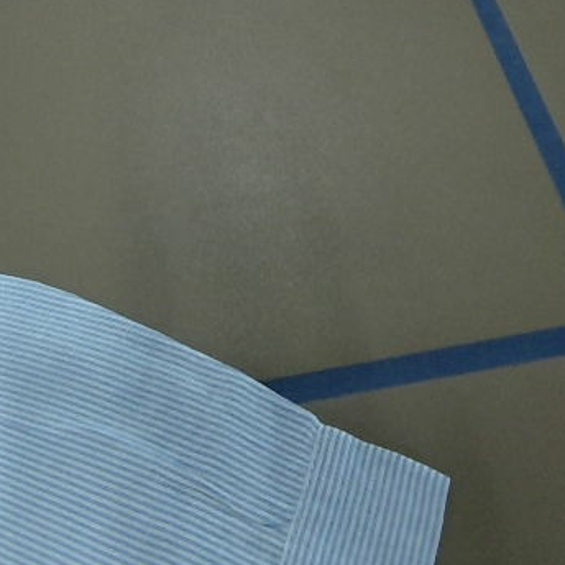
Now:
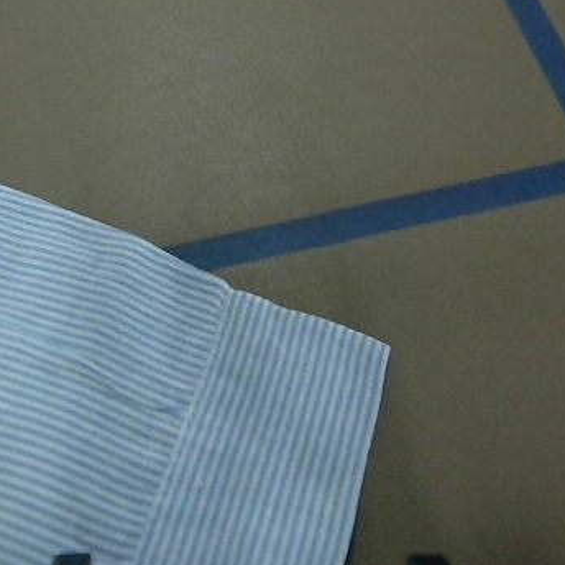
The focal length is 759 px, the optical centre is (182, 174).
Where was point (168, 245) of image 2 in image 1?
[266, 379]
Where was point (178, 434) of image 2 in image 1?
[283, 547]
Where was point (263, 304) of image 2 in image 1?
[347, 438]
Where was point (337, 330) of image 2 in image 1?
[407, 463]
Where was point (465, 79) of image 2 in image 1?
[513, 241]
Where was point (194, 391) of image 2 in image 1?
[294, 511]
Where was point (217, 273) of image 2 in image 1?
[308, 407]
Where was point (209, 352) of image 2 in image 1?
[305, 477]
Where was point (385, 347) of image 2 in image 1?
[446, 479]
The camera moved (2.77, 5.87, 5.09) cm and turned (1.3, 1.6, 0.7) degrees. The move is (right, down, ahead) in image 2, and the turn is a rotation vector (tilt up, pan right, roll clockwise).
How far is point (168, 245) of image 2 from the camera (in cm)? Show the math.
Same point in image 1: (266, 379)
Lens distortion: small
Corrected for the turn = (266, 379) rotated by (-1.3, -1.6, -0.7) degrees = (248, 396)
Shift in y = 396 − 245 = 151 px
Pixels from centre = 396 − 174 = 222 px
Depth = (focal length × move down − pixels from centre × move ahead) ÷ shift = (759 × 5.87 − 222 × 5.09) ÷ 151 = (4455.33 − 1129.98) ÷ 151 = 3325.35 ÷ 151 = 22.0 cm
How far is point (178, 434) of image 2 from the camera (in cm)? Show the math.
Same point in image 1: (283, 547)
Lens distortion: small
Corrected for the turn = (283, 547) rotated by (-1.3, -1.6, -0.7) degrees = (267, 566)
Shift in y = 566 − 434 = 132 px
Pixels from centre = 566 − 174 = 392 px
Depth = (focal length × move down − pixels from centre × move ahead) ÷ shift = (759 × 5.87 − 392 × 5.09) ÷ 132 = (4455.33 − 1995.28) ÷ 132 = 2460.05 ÷ 132 = 18.6 cm
